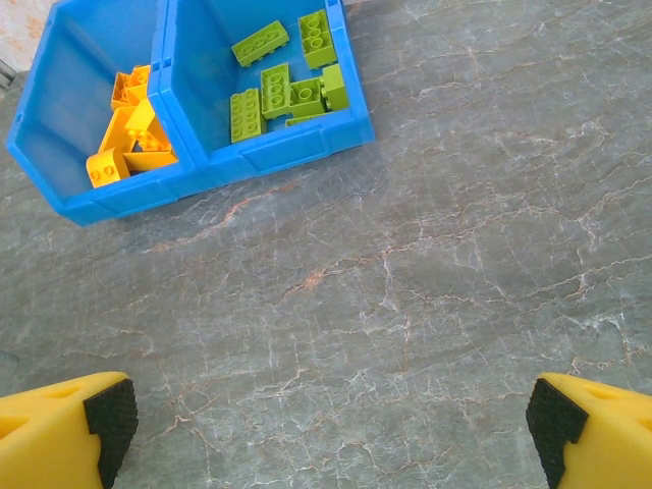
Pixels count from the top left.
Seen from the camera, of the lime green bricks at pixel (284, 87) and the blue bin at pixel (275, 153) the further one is the lime green bricks.
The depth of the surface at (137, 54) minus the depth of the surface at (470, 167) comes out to 6 inches.
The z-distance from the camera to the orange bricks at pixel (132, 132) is 16 inches.
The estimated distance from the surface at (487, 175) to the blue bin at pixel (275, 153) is 7 inches.
